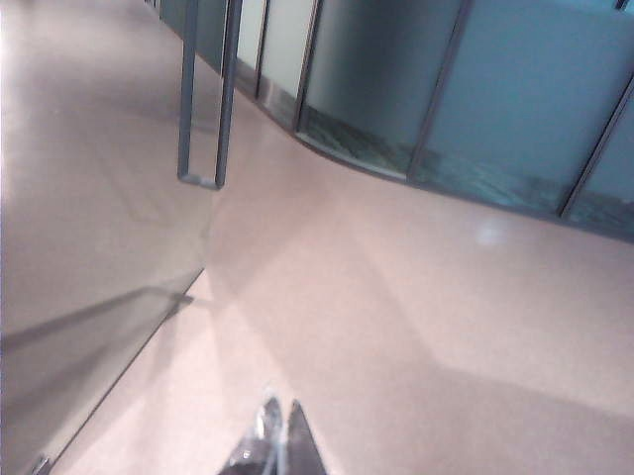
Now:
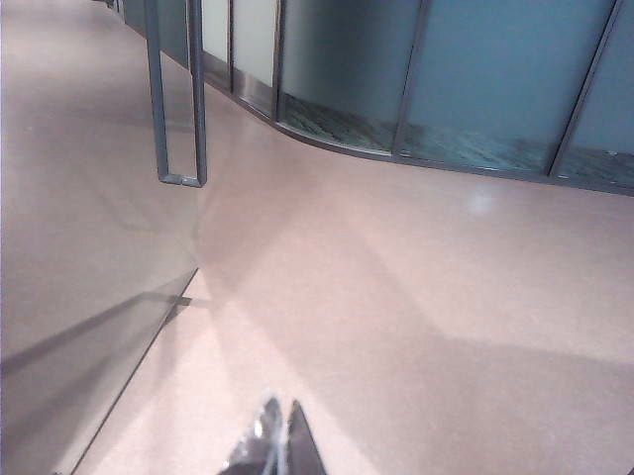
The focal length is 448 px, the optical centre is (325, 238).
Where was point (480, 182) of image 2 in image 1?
[492, 215]
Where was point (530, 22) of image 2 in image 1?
[558, 64]
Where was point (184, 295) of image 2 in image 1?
[187, 293]
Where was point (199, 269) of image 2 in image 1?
[205, 269]
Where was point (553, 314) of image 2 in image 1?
[551, 356]
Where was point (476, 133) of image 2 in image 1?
[493, 166]
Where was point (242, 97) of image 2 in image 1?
[265, 104]
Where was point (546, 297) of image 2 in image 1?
[546, 338]
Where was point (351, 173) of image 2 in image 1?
[364, 191]
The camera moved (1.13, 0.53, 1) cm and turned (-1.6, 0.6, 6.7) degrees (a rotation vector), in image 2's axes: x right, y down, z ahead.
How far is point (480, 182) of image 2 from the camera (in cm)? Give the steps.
In image 1: (492, 215)
Lens distortion: small
Without the rotation = (492, 215) rotated by (1.6, -0.6, -6.7) degrees = (483, 184)
Disparity in x = 483 - 480 = 3 px, too small to triangulate
Depth by eye ≈ 267.2 cm
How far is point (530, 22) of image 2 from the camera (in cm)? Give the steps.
In image 1: (558, 64)
Lens distortion: small
Without the rotation = (558, 64) rotated by (1.6, -0.6, -6.7) degrees = (532, 24)
Disparity in x = 532 - 530 = 2 px, too small to triangulate
Depth by eye ≈ 234.5 cm
